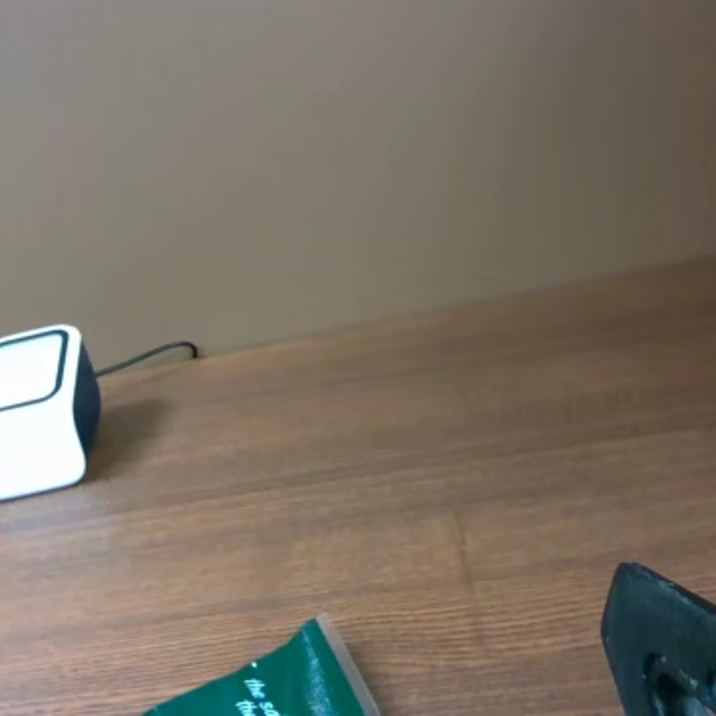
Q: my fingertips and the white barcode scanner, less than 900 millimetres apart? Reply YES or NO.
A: YES
